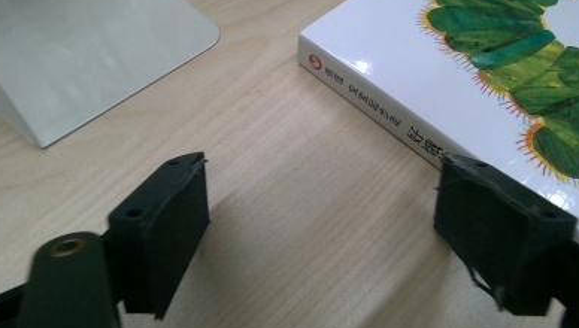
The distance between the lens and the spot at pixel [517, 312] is 6.4 cm.
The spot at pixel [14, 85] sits 13.0 cm from the camera.
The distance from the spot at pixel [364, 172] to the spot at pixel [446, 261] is 3.7 cm.
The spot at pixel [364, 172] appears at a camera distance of 11.1 cm.
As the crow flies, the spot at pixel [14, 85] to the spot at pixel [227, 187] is 10.0 cm.
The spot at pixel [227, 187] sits 11.0 cm from the camera.
